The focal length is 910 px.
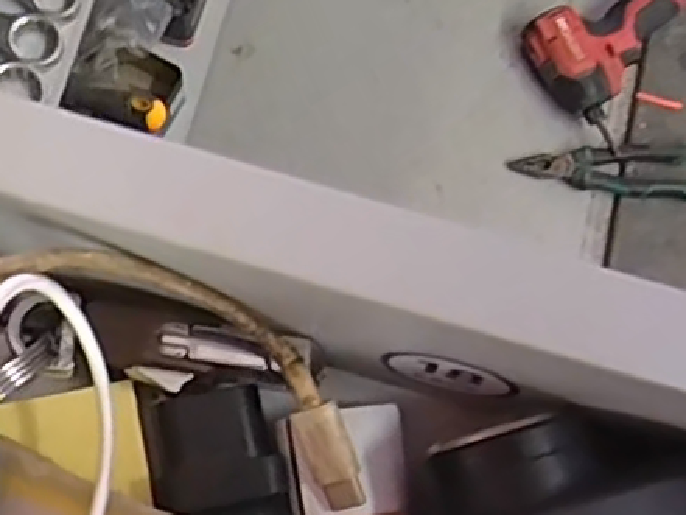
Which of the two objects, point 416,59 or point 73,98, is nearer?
point 73,98

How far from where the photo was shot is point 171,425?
191 millimetres

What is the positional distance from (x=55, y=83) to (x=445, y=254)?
0.361m

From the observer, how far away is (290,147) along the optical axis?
1018 mm

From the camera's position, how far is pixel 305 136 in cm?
101.9

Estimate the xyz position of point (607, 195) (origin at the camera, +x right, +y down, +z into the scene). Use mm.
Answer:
(283, -64, 1020)

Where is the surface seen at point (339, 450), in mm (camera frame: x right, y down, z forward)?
(-1, 39, 182)

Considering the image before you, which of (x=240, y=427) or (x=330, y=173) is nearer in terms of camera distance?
(x=240, y=427)

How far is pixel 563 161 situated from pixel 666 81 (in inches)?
6.59

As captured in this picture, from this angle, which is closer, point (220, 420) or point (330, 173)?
point (220, 420)

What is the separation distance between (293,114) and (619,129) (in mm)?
365

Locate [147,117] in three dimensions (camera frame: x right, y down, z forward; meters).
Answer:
(-0.178, -0.125, 0.817)

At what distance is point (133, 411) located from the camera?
0.194 m

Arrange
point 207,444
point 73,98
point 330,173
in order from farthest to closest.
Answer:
point 330,173, point 73,98, point 207,444

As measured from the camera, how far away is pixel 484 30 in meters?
1.050

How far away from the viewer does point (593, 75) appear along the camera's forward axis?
104.0 cm

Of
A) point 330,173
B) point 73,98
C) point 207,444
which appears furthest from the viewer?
point 330,173

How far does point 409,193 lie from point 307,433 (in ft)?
2.774

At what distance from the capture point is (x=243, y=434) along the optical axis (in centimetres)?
19.2

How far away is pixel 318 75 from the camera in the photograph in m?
1.017

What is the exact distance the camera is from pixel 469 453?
18.0cm

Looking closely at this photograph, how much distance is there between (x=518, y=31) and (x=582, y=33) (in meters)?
0.068
